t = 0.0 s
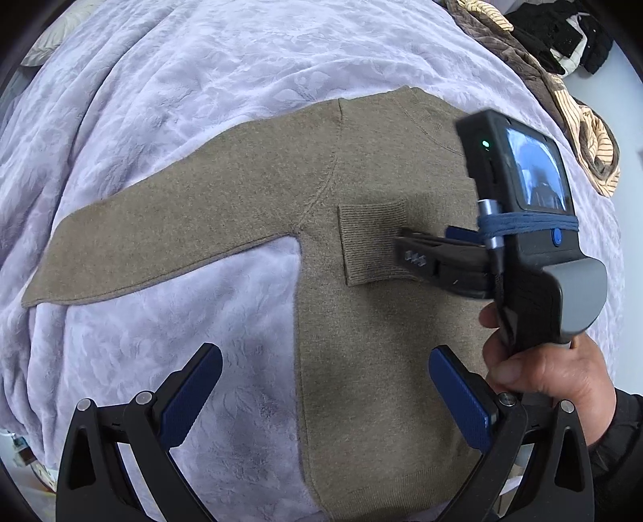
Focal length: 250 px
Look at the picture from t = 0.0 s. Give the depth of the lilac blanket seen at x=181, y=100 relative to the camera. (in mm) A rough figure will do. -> 230 millimetres
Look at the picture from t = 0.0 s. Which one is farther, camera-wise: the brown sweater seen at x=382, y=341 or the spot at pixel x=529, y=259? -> The brown sweater seen at x=382, y=341
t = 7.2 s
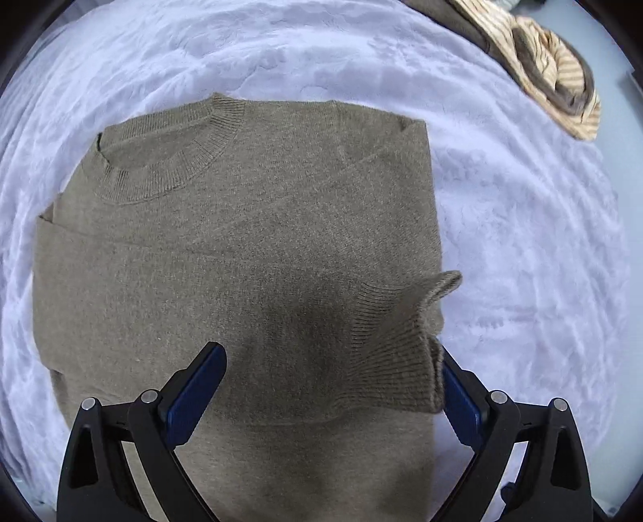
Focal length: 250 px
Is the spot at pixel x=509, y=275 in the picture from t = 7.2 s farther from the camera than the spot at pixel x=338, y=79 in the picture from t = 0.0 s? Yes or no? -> No
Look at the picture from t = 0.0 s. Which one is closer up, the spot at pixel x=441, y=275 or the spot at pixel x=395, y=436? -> The spot at pixel x=441, y=275
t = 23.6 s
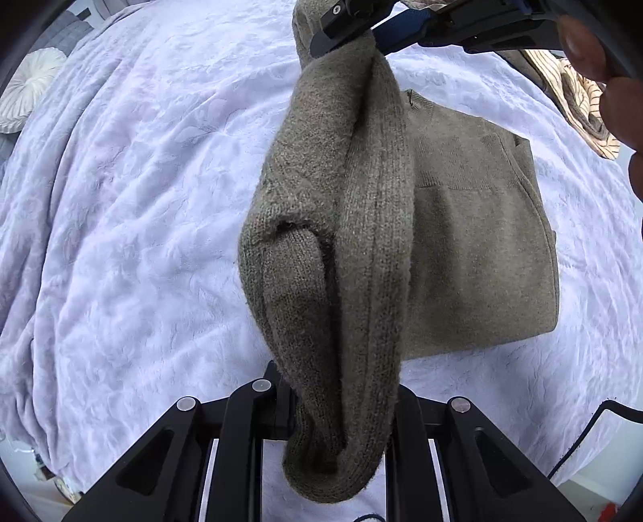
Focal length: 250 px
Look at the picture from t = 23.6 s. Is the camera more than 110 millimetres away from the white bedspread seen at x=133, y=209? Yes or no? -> Yes
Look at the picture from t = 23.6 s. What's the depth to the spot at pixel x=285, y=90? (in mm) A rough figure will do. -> 262 millimetres
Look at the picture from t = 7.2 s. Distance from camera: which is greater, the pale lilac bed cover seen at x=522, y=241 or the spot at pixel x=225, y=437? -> The pale lilac bed cover seen at x=522, y=241
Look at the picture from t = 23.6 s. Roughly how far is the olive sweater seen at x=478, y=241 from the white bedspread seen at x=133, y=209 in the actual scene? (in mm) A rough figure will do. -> 430 millimetres
